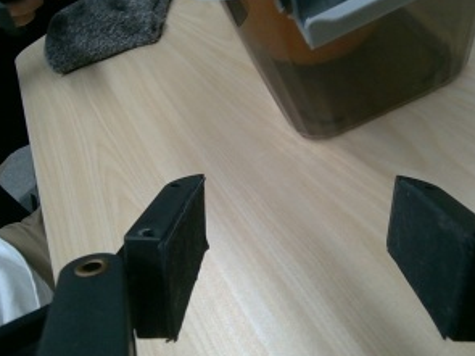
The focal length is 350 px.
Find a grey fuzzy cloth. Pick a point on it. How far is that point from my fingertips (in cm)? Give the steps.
Where the fingertips would meet: pixel (291, 194), depth ≈ 11.2 cm
Grey fuzzy cloth: pixel (111, 23), depth ≈ 41.2 cm
Forward = object depth - fingertip depth = 41.2 - 11.2 = 30.0 cm
Right of the fingertips ≈ -18.9 cm
Down from the fingertips ≈ -18.5 cm
Distance = sqrt(forward^2 + right^2 + down^2) = sqrt(30.0^2 + (-18.9)^2 + (-18.5)^2) = 40.0 cm
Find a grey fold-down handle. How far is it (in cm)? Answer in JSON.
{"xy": [334, 7], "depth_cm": 13.8}
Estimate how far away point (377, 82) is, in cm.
20.6
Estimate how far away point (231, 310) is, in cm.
19.5
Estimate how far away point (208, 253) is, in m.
0.221
